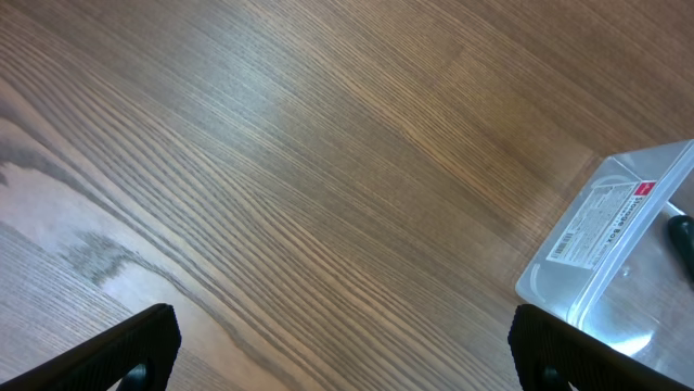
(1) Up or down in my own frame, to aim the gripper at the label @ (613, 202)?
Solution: down
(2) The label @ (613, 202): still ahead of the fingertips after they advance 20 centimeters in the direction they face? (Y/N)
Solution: N
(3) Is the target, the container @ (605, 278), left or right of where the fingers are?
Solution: right
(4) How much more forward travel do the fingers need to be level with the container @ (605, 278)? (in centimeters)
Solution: about 9.9 centimeters
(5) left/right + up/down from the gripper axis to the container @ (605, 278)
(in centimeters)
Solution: right by 15.9 centimeters / down by 6.7 centimeters
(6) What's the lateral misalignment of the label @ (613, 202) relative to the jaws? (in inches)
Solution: right by 8.1 inches
